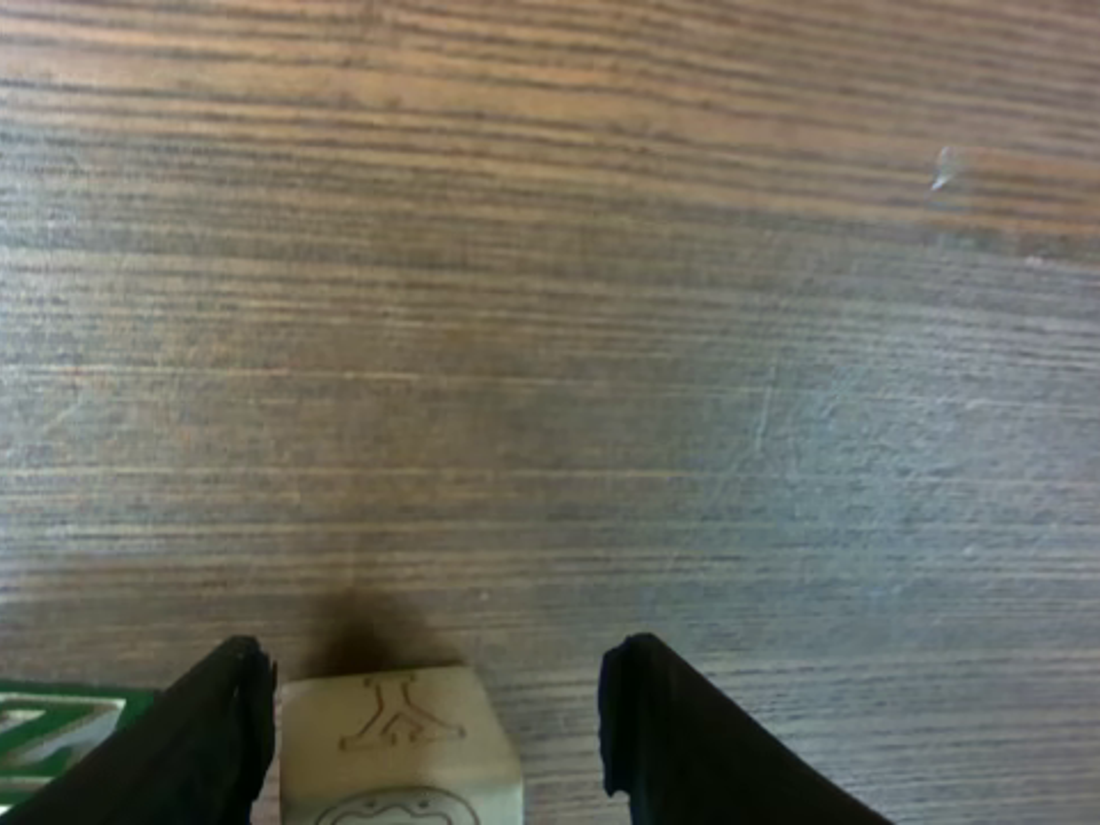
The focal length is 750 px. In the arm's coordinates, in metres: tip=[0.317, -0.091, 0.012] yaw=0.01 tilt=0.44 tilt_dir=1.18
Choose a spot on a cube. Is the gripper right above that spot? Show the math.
Cube: pixel (397, 757)
Spot straight below the gripper: (415, 614)
Error right in the picture ≈ -0.006 m
Error up in the picture ≈ -0.010 m
Picture right, in the arm's axes = (cos(yaw), sin(yaw)) = (cos(0.01), sin(0.01)) = (1.000, 0.010)
Picture up, in the arm's axes = (-sin(yaw), cos(yaw)) = (-0.010, 1.000)
Move = error right · picture right + error up · picture up = -0.006 · (1.000, 0.010) + (-0.010) · (-0.010, 1.000) = (-0.006, -0.010) m
New position = tip + move = (0.317, -0.091) + (-0.006, -0.010) = (0.311, -0.101) m
Distance to move = √((-0.006)² + (-0.010)²) = 0.012 m
Lined up (within 0.02 m)? 0.012 < 0.02, so yes
